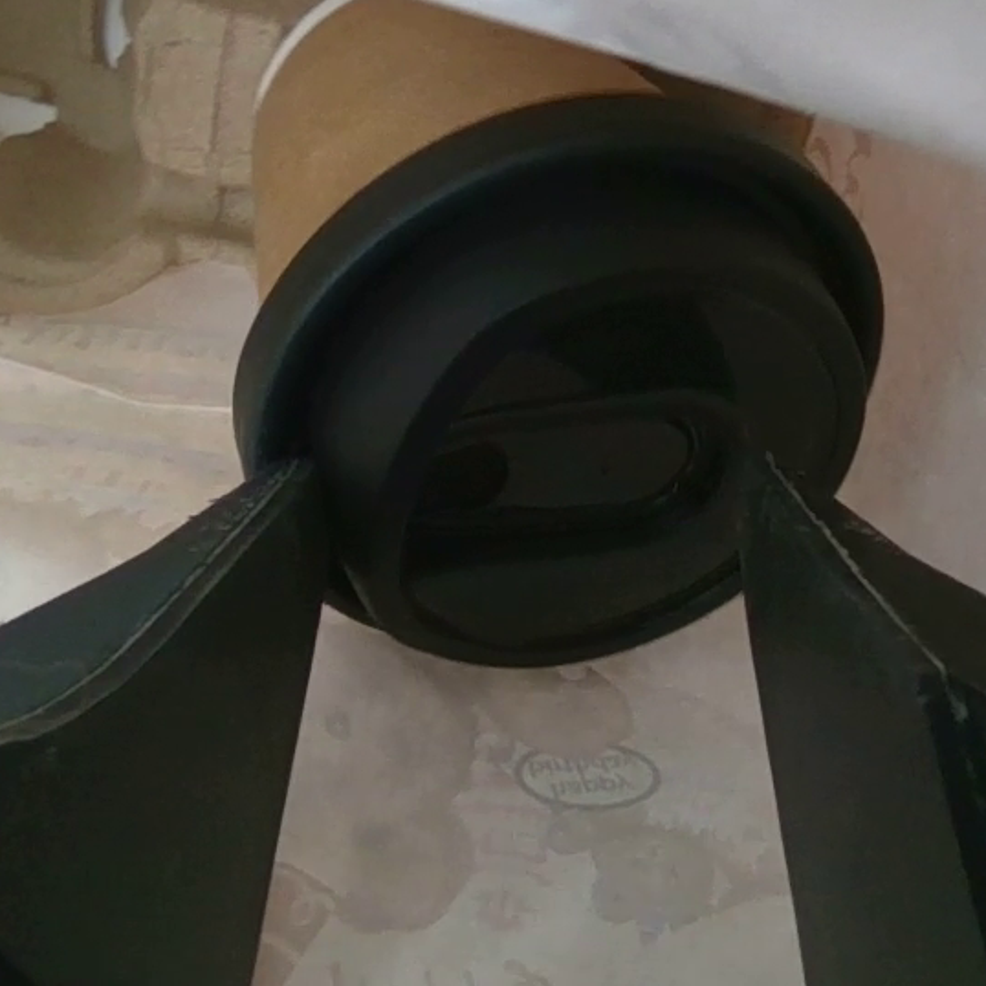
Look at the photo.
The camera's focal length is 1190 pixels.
Prompt: The black lid at (576,314) — how wide is it in reality? Reply in plain English.
Response: It measures about 7.6 cm.

Prompt: depth from camera for the black lid at (576,314)
Reply in plain English.
Response: That's 13.8 cm.

